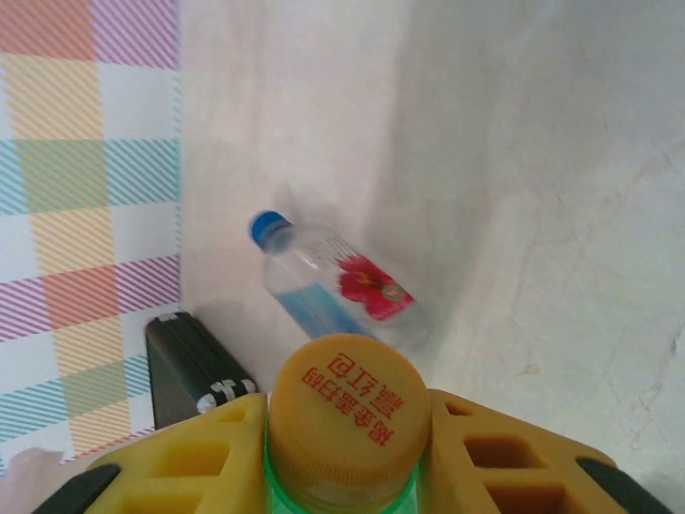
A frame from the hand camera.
<question>Roughly how far is the orange-yellow cap at x=348, y=410 from the red flower label at x=340, y=285 in the actual scene? Use cm. Answer in JSON.</question>
<answer>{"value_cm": 18.2}</answer>
<question>please estimate depth for the spot at pixel x=394, y=334
Use cm. Answer in JSON.</question>
<answer>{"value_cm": 24.2}</answer>
<question>Say the depth of the red flower label at x=340, y=285. Use cm. Answer in JSON.</question>
<answer>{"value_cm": 25.5}</answer>
